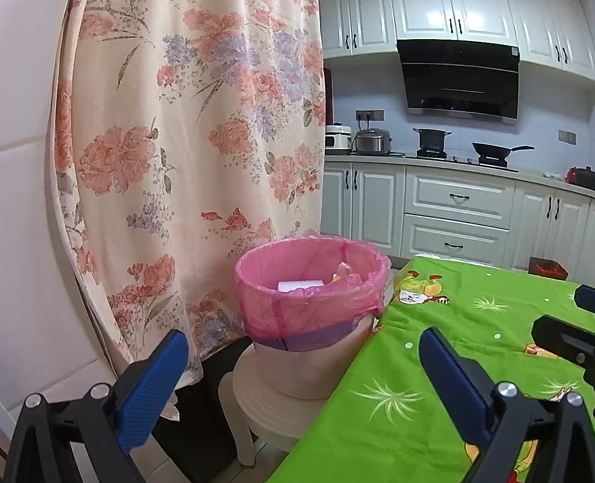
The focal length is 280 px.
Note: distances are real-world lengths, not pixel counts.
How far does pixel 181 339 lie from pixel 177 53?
463mm

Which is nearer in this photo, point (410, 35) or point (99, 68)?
point (99, 68)

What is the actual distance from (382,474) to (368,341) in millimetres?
198

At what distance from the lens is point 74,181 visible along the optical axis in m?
0.25

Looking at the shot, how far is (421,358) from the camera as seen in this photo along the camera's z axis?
10.2 centimetres

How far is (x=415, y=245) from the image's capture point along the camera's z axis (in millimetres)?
1794

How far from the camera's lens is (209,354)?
0.53 metres

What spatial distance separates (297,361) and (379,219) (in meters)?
1.66

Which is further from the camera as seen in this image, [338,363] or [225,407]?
[225,407]

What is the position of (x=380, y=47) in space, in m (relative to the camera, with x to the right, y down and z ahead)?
(0.601, -1.447, 1.659)

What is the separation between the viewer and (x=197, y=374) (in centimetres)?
43.3

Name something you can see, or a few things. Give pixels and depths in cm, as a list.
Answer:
- floral curtain [187, 136]: 42.6 cm
- white stool [269, 405]: 41.1 cm
- hood [460, 77]: 151.4 cm
- pink bag [310, 291]: 33.5 cm

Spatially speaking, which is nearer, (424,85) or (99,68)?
(99,68)

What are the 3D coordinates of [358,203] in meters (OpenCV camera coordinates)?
(0.429, -0.267, 1.945)

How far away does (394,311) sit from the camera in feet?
1.36

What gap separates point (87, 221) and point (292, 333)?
12.24 inches

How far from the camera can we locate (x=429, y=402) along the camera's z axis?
0.24 m

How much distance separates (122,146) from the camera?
0.31 m
